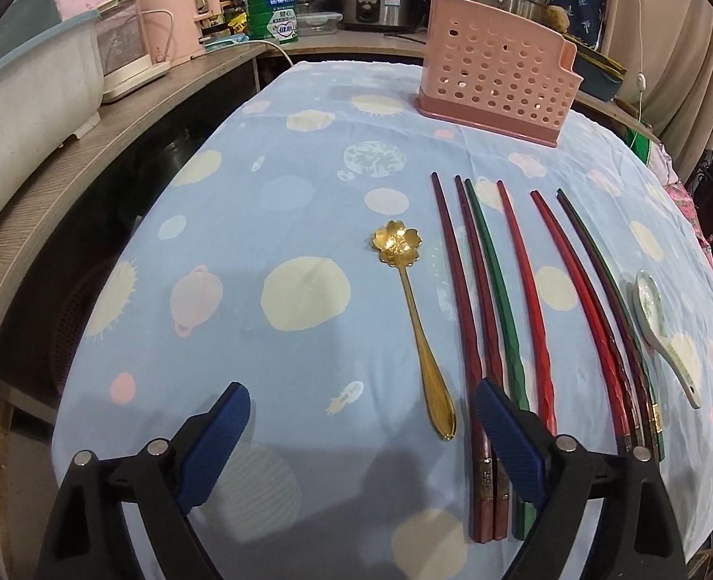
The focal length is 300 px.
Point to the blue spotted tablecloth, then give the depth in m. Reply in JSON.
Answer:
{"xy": [260, 223], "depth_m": 0.185}

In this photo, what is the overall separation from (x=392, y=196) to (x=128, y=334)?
19.0 centimetres

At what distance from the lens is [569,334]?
0.474 feet

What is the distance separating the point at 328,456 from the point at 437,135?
0.275 meters

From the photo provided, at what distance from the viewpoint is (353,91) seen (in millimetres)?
317

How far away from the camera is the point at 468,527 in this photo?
92 millimetres

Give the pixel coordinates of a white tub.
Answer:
[18, 104]

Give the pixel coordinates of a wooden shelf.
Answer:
(62, 173)

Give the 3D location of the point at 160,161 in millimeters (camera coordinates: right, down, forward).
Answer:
(-358, -235, 436)

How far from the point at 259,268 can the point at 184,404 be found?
0.084 m

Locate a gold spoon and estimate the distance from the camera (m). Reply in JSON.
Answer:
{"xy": [418, 332], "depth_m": 0.145}

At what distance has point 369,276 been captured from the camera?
163 mm

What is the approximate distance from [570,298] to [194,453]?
206mm

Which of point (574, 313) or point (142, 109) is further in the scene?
point (142, 109)

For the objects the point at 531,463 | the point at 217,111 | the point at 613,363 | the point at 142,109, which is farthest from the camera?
the point at 217,111

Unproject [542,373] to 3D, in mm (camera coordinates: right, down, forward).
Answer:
(95, 42, 130)

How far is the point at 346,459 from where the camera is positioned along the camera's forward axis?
111 millimetres

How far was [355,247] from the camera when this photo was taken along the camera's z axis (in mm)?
174

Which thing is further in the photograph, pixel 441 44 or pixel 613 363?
pixel 441 44

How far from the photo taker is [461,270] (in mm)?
166

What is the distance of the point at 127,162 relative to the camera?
1.311ft
